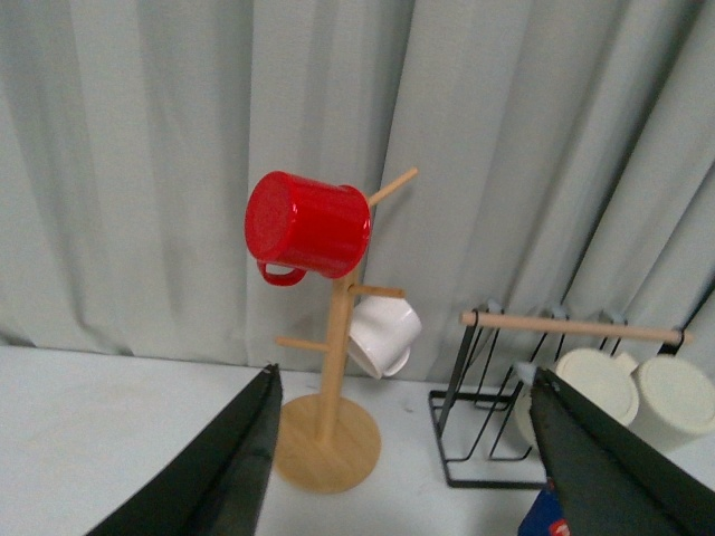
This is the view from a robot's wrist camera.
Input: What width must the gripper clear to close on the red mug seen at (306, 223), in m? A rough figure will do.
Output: About 0.09 metres
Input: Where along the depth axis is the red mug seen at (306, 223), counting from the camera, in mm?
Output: About 297 millimetres
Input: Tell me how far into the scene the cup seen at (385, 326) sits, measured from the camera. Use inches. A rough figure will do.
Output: About 17 inches
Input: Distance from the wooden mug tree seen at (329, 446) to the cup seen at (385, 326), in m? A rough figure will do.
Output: About 0.15 metres
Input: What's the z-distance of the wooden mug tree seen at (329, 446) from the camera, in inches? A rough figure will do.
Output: About 19 inches
